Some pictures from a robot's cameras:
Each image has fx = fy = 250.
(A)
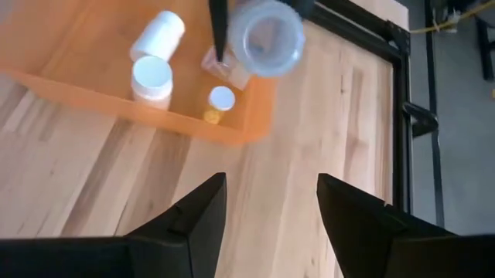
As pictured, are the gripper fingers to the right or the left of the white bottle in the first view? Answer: right
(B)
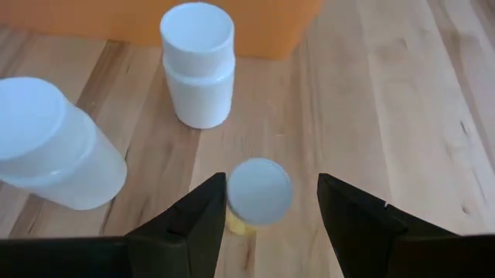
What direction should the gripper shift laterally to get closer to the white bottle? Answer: left
